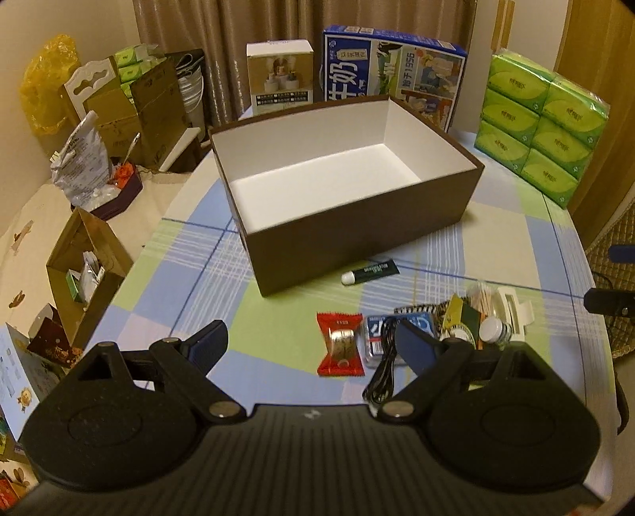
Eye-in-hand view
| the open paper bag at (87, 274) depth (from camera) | 612mm |
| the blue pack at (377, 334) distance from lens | 306mm |
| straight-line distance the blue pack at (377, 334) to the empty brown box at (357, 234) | 119mm |
